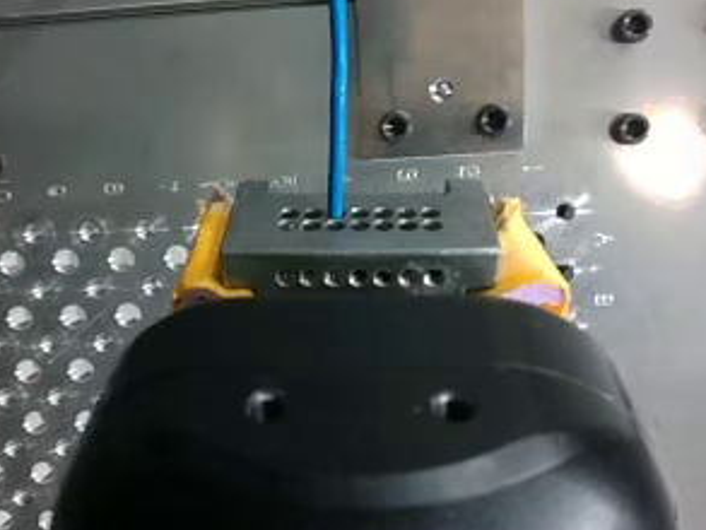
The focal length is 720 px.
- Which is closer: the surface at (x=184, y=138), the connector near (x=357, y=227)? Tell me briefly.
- The connector near (x=357, y=227), I think.
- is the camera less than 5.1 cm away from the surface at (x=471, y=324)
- no
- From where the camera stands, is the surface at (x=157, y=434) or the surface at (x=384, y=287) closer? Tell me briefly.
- The surface at (x=157, y=434), it seems.
